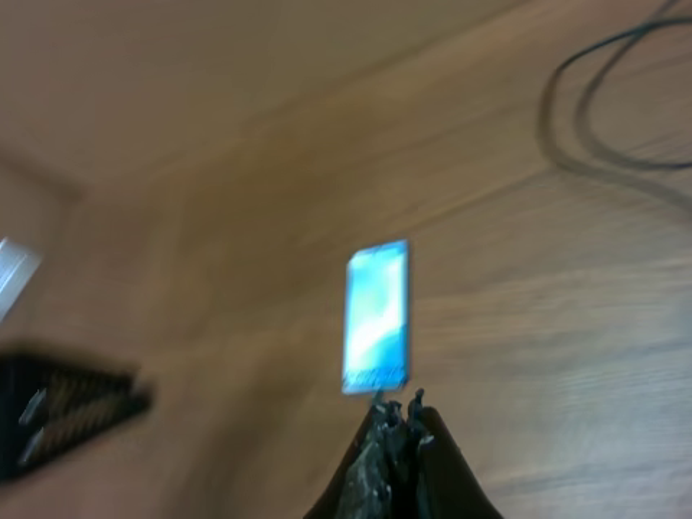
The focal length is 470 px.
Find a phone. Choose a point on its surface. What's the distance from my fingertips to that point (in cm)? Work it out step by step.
Where the fingertips would meet: at (412, 429), depth ≈ 9.5 cm
Phone: at (375, 366), depth ≈ 48.3 cm
Ahead = object depth - fingertip depth = 48.3 - 9.5 = 38.8 cm
Right of the fingertips ≈ -3.9 cm
Down from the fingertips ≈ 7.8 cm
Distance = √(ahead² + right² + down²) = √(38.8² + (-3.9)² + 7.8²) = 39.8 cm
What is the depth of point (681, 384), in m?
0.355
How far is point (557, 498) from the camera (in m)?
0.366
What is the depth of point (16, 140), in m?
0.851
